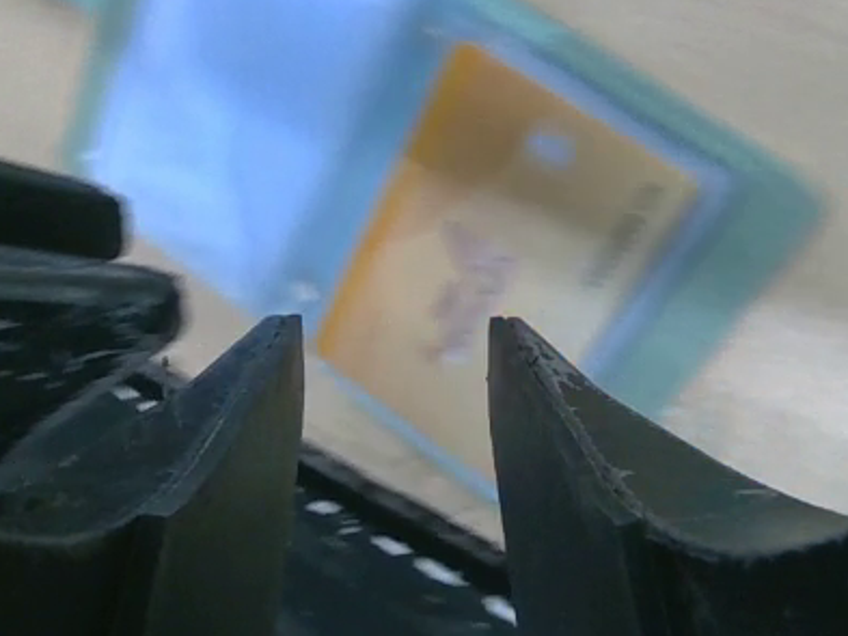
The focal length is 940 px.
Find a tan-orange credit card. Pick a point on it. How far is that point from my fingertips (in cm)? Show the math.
Where the fingertips would meet: pixel (391, 349), depth ≈ 14.8 cm
Tan-orange credit card: pixel (529, 212), depth ≈ 19.7 cm
Ahead = object depth - fingertip depth = 19.7 - 14.8 = 4.9 cm
Right of the fingertips ≈ 2.8 cm
Down from the fingertips ≈ -2.0 cm
Straight-line distance = √(ahead² + right² + down²) = √(4.9² + 2.8² + (-2.0)²) = 6.0 cm
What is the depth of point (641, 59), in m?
0.178
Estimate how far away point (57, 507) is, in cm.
7.1
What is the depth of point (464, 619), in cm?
23.4
